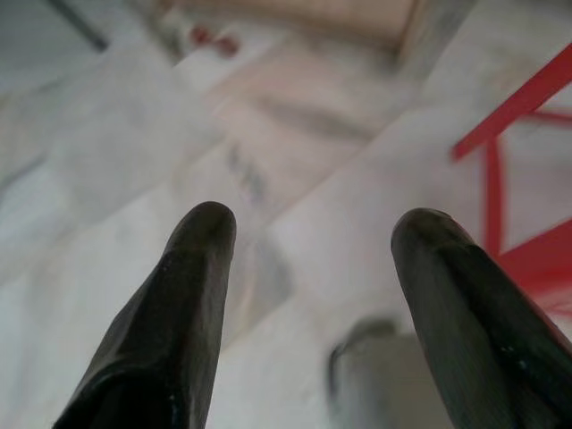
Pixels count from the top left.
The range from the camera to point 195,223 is 8.9 centimetres.
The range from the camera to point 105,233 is 66.2 centimetres.
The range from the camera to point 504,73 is 79.0 centimetres.
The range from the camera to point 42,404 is 56.3 centimetres.
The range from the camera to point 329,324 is 58.0 centimetres.
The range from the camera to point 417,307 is 9.0 centimetres.
